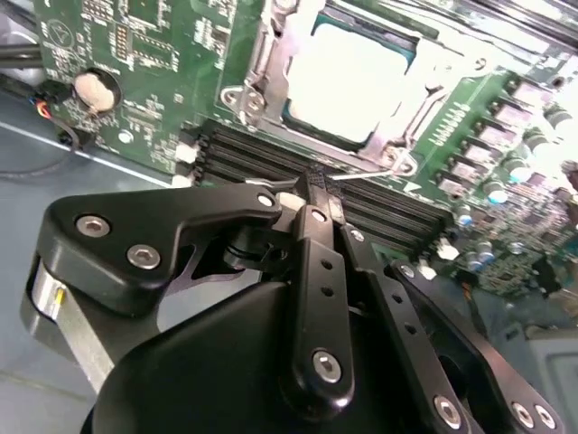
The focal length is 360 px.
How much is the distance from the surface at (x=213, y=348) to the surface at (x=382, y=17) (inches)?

5.2 inches

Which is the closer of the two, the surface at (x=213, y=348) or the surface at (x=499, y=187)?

the surface at (x=213, y=348)

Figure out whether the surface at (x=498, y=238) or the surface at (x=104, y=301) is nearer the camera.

the surface at (x=104, y=301)

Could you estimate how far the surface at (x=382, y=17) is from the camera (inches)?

5.3 inches

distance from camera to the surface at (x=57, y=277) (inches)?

2.7 inches

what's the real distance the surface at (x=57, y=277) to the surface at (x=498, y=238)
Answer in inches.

8.3 inches

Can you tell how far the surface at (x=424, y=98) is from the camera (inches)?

5.9 inches

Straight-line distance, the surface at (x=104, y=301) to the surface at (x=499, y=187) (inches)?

7.0 inches

